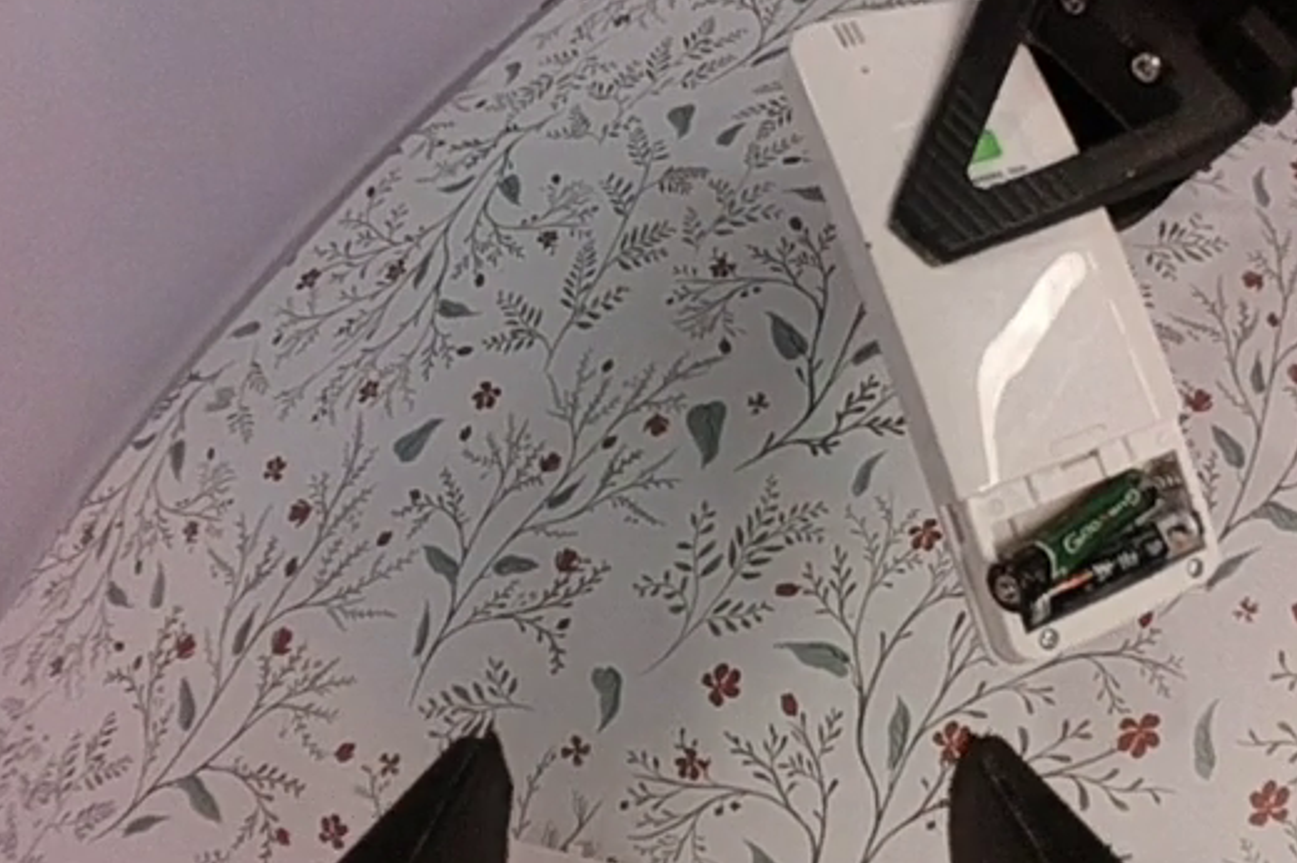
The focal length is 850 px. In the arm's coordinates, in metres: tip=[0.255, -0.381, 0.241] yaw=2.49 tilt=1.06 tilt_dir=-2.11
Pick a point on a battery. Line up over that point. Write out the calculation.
Battery: at (1173, 535)
Going straight down, the gripper lands at: (850, 843)
Error right in the image ≈ 0.078 m
Error up in the image ≈ 0.047 m
Image right, in the arm's axes = (cos(yaw), sin(yaw)) = (cos(2.49), sin(2.49)) = (-0.795, 0.606)
Image up, in the arm's axes = (-sin(yaw), cos(yaw)) = (-0.606, -0.795)
Move = error right × image right + error up × image up = 0.078 × (-0.795, 0.606) + 0.047 × (-0.606, -0.795) = (-0.090, 0.010) m
Goal = tip + move = (0.255, -0.381) + (-0.090, 0.010) = (0.165, -0.371) m
Distance to move = √((-0.090)² + 0.010²) = 0.091 m
Lined up already (within 0.02 m)? 0.091 ≥ 0.02, so no
